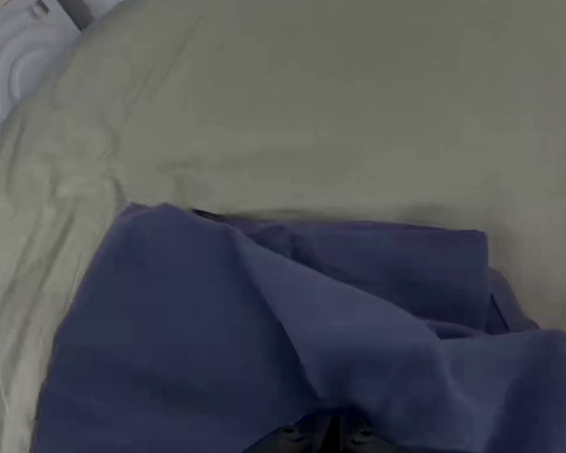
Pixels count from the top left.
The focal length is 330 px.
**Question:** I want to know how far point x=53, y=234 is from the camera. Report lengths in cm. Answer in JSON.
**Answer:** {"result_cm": 24.2}

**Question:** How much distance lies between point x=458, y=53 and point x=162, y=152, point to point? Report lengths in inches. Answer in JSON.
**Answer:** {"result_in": 8.3}

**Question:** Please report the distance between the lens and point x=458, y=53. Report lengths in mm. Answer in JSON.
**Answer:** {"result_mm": 181}

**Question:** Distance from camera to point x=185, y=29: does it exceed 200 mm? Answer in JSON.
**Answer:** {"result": true}

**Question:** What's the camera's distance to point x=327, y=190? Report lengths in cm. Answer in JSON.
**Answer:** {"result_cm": 15.5}

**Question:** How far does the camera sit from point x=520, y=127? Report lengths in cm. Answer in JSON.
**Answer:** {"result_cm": 13.6}

